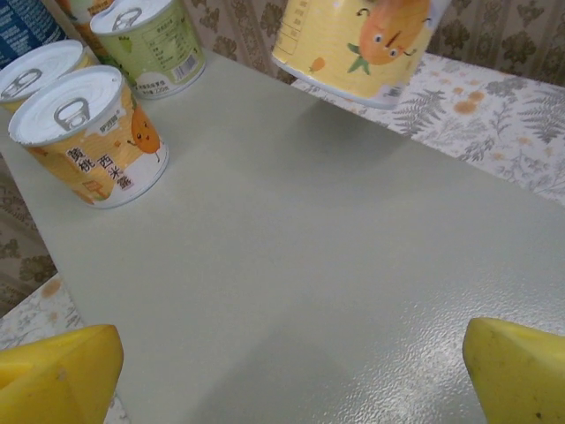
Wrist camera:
Within 40 millimeters, is the end effector aimed at the yellow can at pixel x=357, y=49?
Answer:
No
How far apart are the jaw tips and the metal lid at pixel x=59, y=110 in millimetres?
Answer:
Distance is 206 millimeters.
Sideways adjustment for the plain-lidded tin at pixel x=85, y=127 in millimetres?
Answer:
Should be 115 millimeters to the left.
how far from the blue can at pixel x=28, y=26 are the gripper tips right now
In millimetres, please.
Answer:
The blue can at pixel x=28, y=26 is 329 millimeters away.
Along the approach axis only, how far from the fingertips to the yellow can at pixel x=357, y=49 in millimetres?
Answer:
Something like 103 millimeters.
As the gripper's camera sees it, which way, up or down, to aim at the plain-lidded tin at pixel x=85, y=127?
Answer:
Needs to go up.
